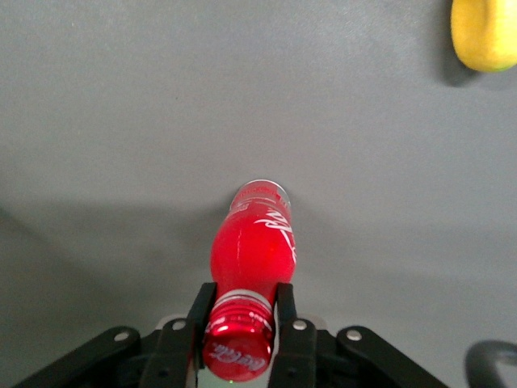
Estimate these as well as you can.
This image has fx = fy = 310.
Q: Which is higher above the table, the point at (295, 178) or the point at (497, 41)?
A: The point at (497, 41).
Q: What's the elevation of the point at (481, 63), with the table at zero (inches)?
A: About 1.0 inches.
